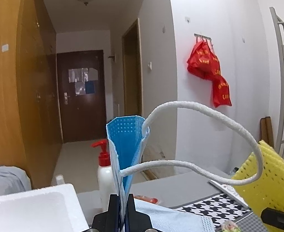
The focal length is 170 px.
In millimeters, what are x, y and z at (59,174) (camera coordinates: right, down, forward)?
(-1137, 778, 2082)

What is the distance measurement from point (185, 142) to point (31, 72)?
1656mm

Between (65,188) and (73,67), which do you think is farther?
(73,67)

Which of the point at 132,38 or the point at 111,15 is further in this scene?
the point at 111,15

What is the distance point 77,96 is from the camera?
358.1 cm

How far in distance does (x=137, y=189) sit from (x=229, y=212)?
0.969ft

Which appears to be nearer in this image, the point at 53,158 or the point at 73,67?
the point at 53,158

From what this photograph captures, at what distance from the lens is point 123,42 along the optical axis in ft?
8.93

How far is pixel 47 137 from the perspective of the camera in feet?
6.74

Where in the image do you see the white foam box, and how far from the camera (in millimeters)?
(13, 228), 171 millimeters

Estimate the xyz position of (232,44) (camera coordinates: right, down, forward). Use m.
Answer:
(0.976, -0.814, 1.571)

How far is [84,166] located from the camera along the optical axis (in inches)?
93.53

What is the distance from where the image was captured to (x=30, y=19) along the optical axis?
1312 mm

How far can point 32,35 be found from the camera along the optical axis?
4.725 ft

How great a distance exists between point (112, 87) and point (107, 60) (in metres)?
0.64

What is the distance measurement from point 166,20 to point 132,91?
5.067ft

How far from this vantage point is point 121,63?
293.7 cm

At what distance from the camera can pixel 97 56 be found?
143.13 inches
